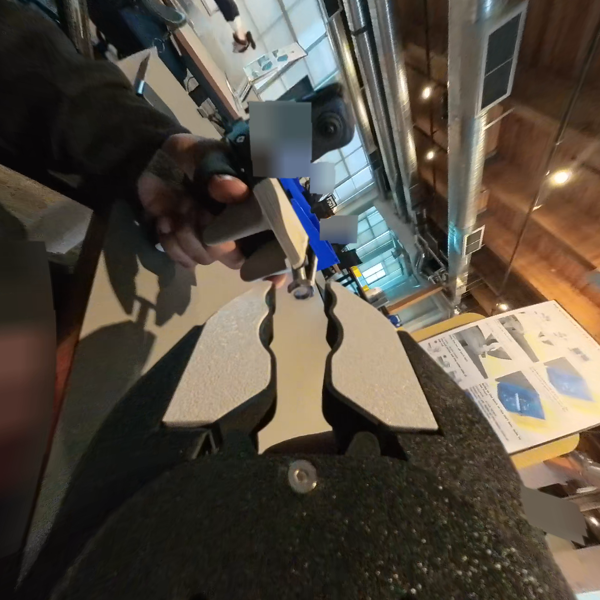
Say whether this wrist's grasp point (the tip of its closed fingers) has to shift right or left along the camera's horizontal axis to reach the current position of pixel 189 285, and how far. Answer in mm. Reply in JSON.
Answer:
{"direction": "left", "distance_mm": 106}

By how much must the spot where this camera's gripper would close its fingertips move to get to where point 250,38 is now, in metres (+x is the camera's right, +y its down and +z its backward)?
(-0.401, -2.103, -1.895)

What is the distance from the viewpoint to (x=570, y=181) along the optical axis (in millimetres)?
2917

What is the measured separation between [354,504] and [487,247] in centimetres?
581.9

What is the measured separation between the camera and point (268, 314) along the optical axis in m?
0.099

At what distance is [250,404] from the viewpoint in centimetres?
6.8

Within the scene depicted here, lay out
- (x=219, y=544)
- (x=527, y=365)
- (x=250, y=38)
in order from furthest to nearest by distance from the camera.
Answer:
(x=250, y=38)
(x=527, y=365)
(x=219, y=544)

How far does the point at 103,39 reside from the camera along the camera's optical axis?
151.3 centimetres

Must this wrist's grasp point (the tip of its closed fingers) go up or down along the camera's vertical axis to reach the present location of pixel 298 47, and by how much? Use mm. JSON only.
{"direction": "up", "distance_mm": 1814}

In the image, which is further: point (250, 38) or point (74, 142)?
point (250, 38)

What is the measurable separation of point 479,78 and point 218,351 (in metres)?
3.315

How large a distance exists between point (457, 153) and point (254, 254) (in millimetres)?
3973

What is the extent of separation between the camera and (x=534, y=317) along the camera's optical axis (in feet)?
2.209

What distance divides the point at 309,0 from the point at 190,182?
7.573m

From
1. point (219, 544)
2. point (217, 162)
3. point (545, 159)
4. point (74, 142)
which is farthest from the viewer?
point (545, 159)

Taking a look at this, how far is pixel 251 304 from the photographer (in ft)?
0.344

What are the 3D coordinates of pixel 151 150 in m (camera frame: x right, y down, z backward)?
(-0.117, -0.118, -0.199)

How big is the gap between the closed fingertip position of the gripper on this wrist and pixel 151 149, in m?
0.168

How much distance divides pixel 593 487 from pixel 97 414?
7596mm

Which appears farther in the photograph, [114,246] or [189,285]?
[189,285]

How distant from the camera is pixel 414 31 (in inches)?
143.30

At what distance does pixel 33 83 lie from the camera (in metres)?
0.167

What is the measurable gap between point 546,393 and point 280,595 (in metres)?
0.791

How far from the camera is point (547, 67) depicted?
2.504 metres

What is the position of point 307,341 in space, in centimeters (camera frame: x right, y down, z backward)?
(1.4, 7.7, -46.7)

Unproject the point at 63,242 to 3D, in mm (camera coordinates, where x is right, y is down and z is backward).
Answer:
(-533, -129, -568)
